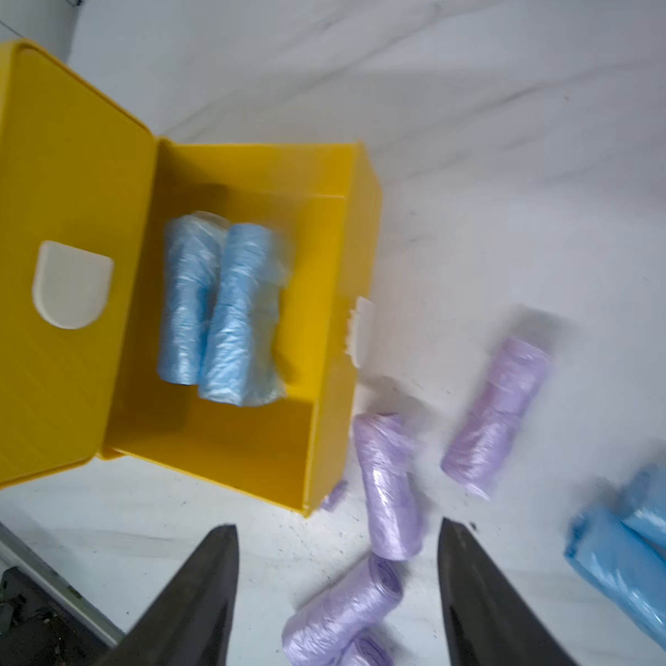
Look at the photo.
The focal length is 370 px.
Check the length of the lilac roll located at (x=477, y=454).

10.1 centimetres.

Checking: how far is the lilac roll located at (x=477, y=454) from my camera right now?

25.7 centimetres.

